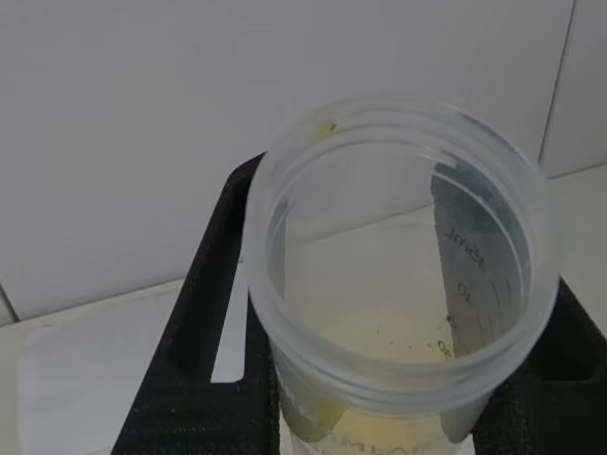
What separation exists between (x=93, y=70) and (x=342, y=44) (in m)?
0.14

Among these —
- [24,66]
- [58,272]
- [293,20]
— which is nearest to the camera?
[24,66]

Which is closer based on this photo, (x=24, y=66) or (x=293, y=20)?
(x=24, y=66)

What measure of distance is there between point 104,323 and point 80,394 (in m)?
0.05

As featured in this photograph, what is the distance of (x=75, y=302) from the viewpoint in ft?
1.53

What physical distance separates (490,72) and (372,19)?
10.5cm

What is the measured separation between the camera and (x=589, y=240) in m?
0.48

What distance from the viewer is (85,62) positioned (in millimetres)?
355

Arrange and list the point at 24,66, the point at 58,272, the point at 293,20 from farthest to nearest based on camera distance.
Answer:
the point at 58,272, the point at 293,20, the point at 24,66

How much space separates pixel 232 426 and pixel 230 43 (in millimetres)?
329

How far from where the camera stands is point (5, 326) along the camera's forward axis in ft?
1.49

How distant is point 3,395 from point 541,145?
0.42 metres

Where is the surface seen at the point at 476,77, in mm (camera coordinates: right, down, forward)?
(117, -102, 447)

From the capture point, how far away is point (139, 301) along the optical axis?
0.46m

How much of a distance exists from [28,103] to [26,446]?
0.643ft

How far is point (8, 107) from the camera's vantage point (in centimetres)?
35.8

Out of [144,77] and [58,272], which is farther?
[58,272]

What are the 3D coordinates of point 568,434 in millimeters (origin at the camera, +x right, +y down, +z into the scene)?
(29, 22, 72)

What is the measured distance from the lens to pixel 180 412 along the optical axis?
0.247ft

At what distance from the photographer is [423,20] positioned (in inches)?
15.97

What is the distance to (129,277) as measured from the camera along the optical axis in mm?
465

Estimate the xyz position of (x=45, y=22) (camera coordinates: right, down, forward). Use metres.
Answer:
(-0.131, -0.105, 0.335)
